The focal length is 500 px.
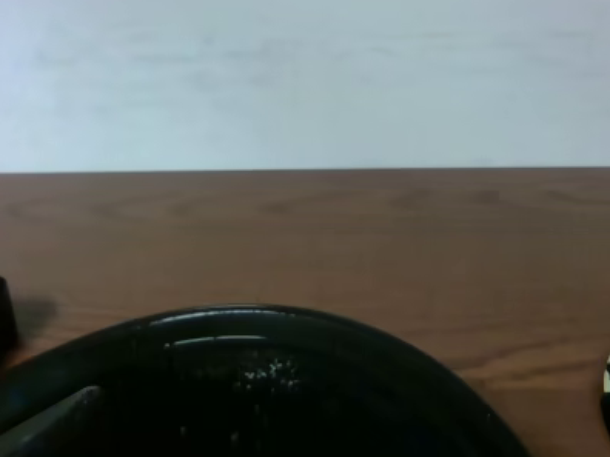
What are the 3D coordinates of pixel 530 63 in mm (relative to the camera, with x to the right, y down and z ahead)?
(245, -179, 523)

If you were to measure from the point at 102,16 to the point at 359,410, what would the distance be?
49.8cm

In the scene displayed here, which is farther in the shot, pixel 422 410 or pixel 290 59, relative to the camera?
pixel 290 59

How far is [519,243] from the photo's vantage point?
438 mm

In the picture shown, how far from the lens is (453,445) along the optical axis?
26.1 cm

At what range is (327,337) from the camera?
333 millimetres

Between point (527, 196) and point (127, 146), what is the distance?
0.474m

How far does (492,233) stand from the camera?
18.03 inches

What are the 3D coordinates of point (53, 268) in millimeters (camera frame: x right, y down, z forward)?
(-225, 36, 466)

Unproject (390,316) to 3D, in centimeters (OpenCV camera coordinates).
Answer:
(6.4, 6.6, 36.9)

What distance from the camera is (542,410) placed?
0.924 feet

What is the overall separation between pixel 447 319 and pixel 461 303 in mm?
23

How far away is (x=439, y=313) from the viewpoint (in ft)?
1.204

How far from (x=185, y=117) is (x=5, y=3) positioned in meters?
0.220

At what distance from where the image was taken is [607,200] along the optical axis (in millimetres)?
498

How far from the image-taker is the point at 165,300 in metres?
0.409

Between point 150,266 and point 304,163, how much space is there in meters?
0.235

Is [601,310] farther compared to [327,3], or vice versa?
[327,3]

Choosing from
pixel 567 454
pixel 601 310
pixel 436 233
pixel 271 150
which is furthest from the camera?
pixel 271 150

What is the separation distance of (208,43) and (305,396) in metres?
0.407

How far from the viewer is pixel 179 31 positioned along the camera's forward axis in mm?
554

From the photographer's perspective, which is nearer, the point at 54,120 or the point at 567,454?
the point at 567,454

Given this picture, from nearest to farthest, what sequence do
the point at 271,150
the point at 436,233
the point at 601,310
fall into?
the point at 601,310 → the point at 436,233 → the point at 271,150
